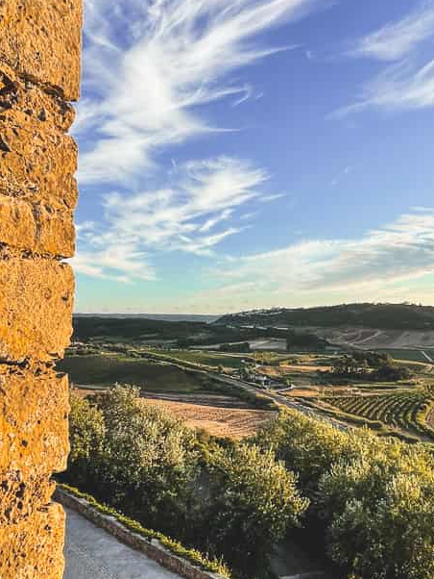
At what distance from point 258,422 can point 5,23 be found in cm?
4511

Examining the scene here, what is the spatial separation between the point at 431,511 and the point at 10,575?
1750 cm

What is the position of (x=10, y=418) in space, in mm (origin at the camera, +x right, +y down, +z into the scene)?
(-940, 571, 2755)

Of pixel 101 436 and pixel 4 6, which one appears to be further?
pixel 101 436

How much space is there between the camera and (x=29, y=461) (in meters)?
2.88

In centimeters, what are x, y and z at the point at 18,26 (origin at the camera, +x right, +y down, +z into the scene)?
(-100, -133, 275)

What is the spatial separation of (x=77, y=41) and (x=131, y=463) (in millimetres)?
17764

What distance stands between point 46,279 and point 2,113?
86 cm

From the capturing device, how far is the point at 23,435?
9.33 feet

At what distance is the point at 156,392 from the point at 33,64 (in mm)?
56534

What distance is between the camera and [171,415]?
2677 cm

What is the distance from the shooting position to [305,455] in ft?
80.3

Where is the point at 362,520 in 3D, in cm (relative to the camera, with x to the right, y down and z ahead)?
(458, 703, 1819)

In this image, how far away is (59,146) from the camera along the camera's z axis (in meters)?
3.03

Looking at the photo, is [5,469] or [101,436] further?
[101,436]

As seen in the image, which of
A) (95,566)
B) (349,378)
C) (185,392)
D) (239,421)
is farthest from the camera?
(349,378)

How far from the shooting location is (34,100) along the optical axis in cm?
287

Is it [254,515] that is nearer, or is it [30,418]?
[30,418]

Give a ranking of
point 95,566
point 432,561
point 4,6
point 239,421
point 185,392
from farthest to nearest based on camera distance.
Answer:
point 185,392, point 239,421, point 432,561, point 95,566, point 4,6

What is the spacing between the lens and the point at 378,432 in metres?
49.6

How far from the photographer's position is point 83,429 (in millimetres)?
19983

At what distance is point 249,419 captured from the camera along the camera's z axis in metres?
47.5

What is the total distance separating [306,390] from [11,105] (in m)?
71.0
